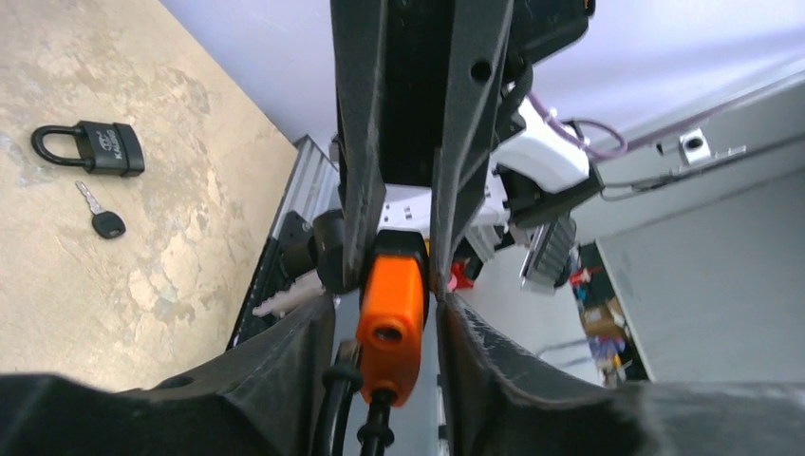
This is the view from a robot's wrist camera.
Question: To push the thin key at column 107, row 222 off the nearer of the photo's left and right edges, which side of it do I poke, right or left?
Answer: right

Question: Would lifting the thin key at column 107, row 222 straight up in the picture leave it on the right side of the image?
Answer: no

